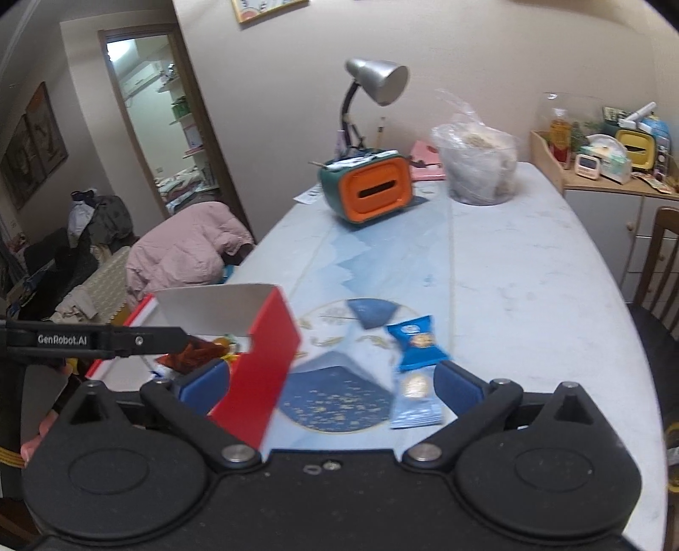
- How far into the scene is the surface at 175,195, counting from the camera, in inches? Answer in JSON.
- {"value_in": 126.8}
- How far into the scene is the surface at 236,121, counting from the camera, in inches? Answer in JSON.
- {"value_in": 45.4}
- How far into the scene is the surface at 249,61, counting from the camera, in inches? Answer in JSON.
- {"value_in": 37.9}
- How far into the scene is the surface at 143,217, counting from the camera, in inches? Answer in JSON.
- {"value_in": 74.3}
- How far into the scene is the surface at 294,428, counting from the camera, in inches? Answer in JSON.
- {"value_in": 14.2}
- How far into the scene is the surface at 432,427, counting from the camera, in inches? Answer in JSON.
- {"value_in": 12.5}
